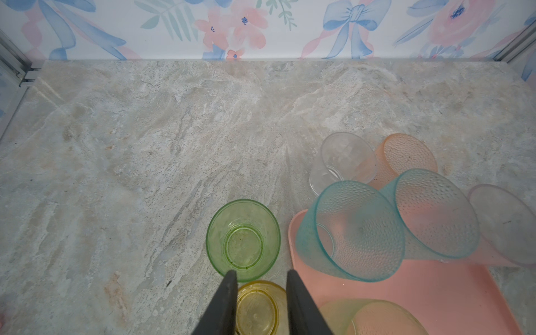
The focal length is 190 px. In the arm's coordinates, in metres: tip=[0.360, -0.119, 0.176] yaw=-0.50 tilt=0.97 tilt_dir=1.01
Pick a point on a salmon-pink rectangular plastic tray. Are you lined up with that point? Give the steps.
Salmon-pink rectangular plastic tray: at (451, 296)
Going straight down, the gripper lands at: (254, 281)
Offset right in the image ≈ 0.267 m
Offset up in the image ≈ -0.019 m
Image right, in the arm's axes = (cos(yaw), sin(yaw)) = (cos(-0.50), sin(-0.50)) = (0.878, -0.479)
Image up, in the arm's axes = (-sin(yaw), cos(yaw)) = (0.479, 0.878)
Move = offset right × image right + offset up × image up = 0.267 × (0.878, -0.479) + (-0.019) × (0.479, 0.878) = (0.225, -0.145) m
Target = tip + move = (0.360, -0.119) + (0.225, -0.145) = (0.585, -0.264) m
Distance to move = √(0.225² + (-0.145)²) = 0.268 m
Lined up (within 0.02 m)? 0.268 ≥ 0.02, so no
